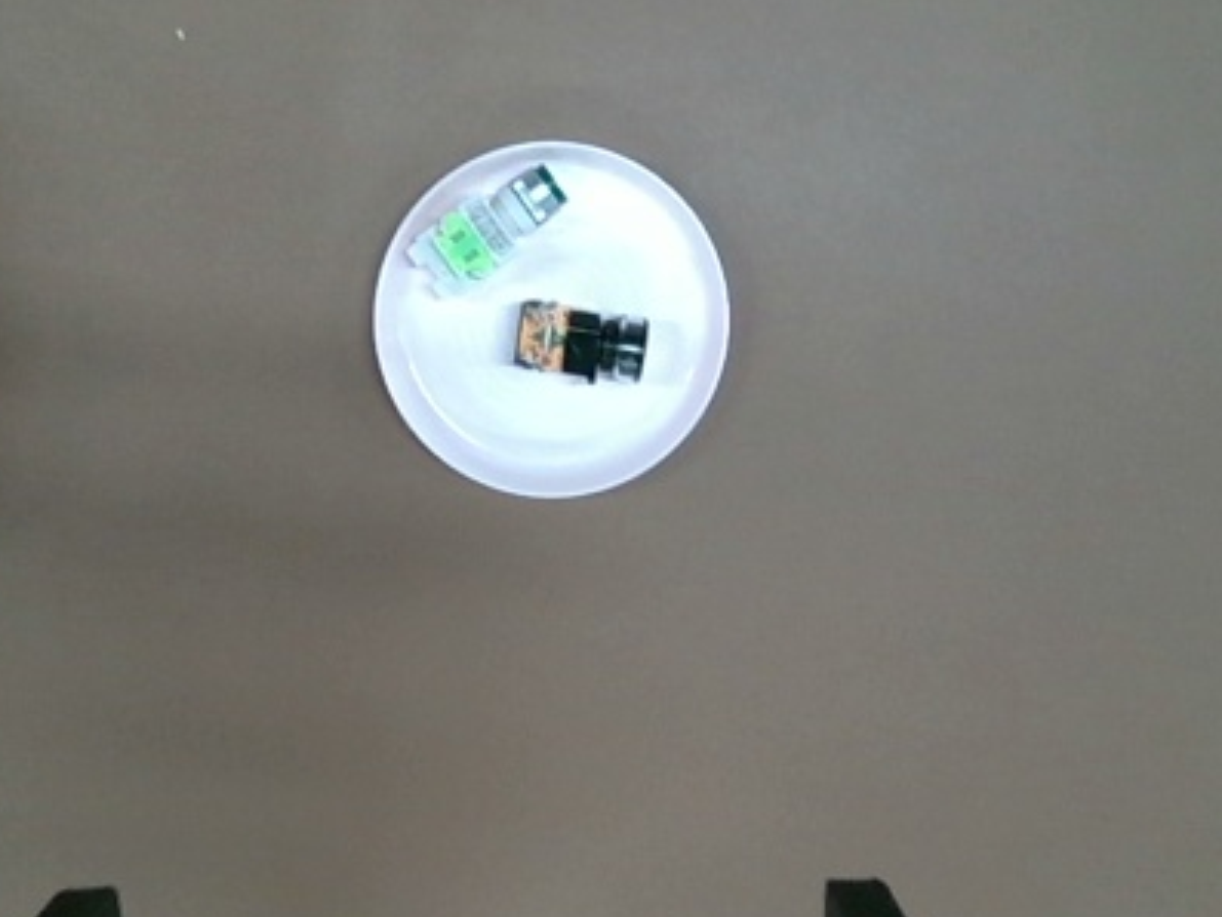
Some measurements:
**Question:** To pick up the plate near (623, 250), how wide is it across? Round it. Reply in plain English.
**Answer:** That'd be about 0.19 meters.

